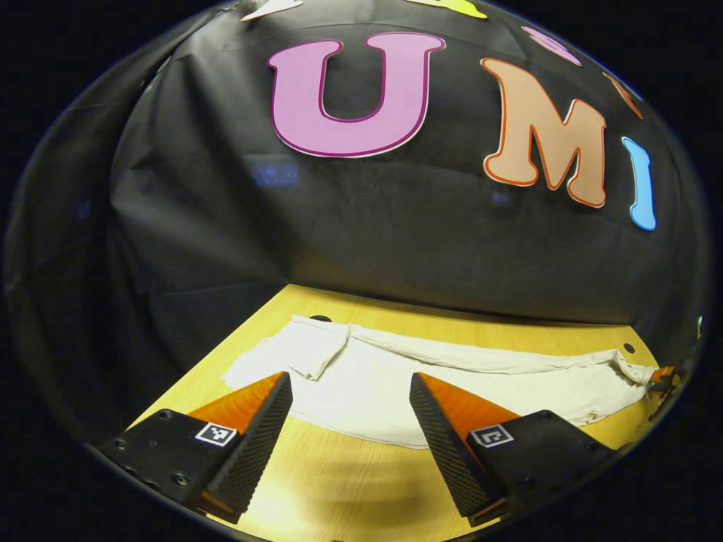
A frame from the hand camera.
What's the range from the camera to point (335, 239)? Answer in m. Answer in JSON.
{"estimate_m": 0.463}

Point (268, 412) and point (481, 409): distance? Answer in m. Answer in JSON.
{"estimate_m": 0.107}

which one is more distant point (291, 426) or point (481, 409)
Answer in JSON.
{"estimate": "point (291, 426)"}

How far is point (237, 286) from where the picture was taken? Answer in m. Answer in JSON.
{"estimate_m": 0.535}

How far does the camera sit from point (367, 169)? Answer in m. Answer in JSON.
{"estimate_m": 0.367}

